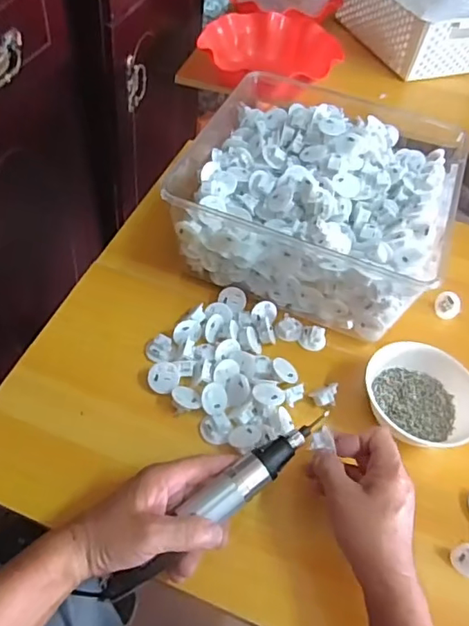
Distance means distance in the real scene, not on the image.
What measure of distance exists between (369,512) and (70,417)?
29.7cm

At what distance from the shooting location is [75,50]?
691mm

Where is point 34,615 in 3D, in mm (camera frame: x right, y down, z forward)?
(-144, 218, 390)

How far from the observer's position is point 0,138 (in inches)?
24.61

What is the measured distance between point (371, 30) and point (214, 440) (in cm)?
80.2

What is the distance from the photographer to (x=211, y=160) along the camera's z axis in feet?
2.097

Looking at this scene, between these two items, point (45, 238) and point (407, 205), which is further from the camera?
point (45, 238)

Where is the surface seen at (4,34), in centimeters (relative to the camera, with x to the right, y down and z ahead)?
(-24.8, -30.0, 55.7)

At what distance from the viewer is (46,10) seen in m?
0.608

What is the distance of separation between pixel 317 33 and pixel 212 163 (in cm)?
42.1

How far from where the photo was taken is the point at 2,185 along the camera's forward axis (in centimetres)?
66.3

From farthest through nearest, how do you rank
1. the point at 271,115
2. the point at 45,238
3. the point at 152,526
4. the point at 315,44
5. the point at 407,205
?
1. the point at 315,44
2. the point at 45,238
3. the point at 271,115
4. the point at 407,205
5. the point at 152,526

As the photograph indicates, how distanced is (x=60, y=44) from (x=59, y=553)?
0.583 metres

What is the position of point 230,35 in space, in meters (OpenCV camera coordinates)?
(-0.006, -0.469, 0.889)

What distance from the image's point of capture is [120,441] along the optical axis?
21.16 inches

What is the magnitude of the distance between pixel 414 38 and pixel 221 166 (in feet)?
1.520

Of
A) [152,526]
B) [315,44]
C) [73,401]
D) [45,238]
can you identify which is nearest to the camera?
[152,526]

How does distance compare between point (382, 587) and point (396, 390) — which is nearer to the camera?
point (382, 587)

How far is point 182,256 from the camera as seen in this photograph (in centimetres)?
65.6

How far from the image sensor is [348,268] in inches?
21.93

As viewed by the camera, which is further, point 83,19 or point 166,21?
point 166,21

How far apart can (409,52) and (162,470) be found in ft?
2.581

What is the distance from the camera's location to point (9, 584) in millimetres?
381
